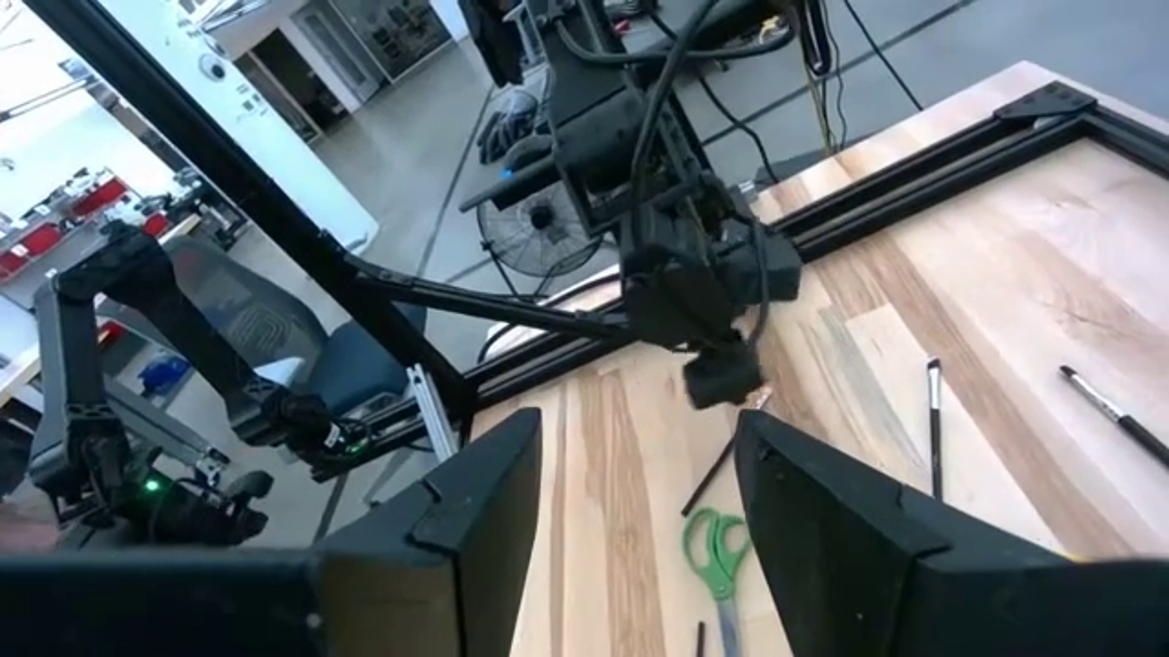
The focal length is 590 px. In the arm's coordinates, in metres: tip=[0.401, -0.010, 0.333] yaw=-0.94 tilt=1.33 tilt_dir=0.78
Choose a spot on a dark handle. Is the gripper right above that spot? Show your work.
Dark handle: pixel (1129, 426)
Where the gripper would land: below the picture
Gap right in the picture ≈ 0.192 m
Gap up in the picture ≈ 0.189 m
Picture right, in the arm's axes = (cos(yaw), sin(yaw)) = (cos(-0.94), sin(-0.94)) = (0.590, -0.808)
Picture up, in the arm's axes = (-sin(yaw), cos(yaw)) = (0.808, 0.590)
Move = gap right × picture right + gap up × picture up = 0.192 × (0.590, -0.808) + 0.189 × (0.808, 0.590) = (0.266, -0.044) m
Goal = tip + move = (0.401, -0.010) + (0.266, -0.044) = (0.667, -0.054) m
Length of the move = √(0.266² + (-0.044)²) = 0.270 m
Lined up (within 0.02 m)? 0.270 ≥ 0.02, so no
